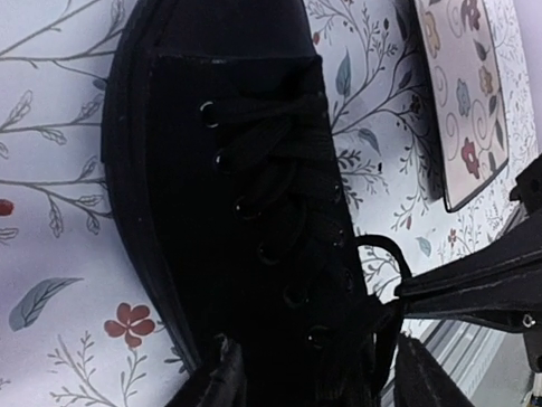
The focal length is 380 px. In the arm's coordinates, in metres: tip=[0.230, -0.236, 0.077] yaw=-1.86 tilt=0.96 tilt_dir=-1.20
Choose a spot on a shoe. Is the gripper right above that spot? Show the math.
Shoe: pixel (230, 213)
Where the gripper would land: (243, 325)
Gap right in the image ≈ -0.002 m
Gap up in the image ≈ 0.038 m
Image right, in the arm's axes = (cos(yaw), sin(yaw)) = (cos(-1.86), sin(-1.86)) = (-0.285, -0.958)
Image up, in the arm's axes = (-sin(yaw), cos(yaw)) = (0.958, -0.285)
Move = gap right × image right + gap up × image up = -0.002 × (-0.285, -0.958) + 0.038 × (0.958, -0.285) = (0.037, -0.009) m
New position = tip + move = (0.230, -0.236) + (0.037, -0.009) = (0.267, -0.245) m
Distance to move = √(0.037² + (-0.009)²) = 0.038 m
Lined up (within 0.02 m)? 0.038 ≥ 0.02, so no
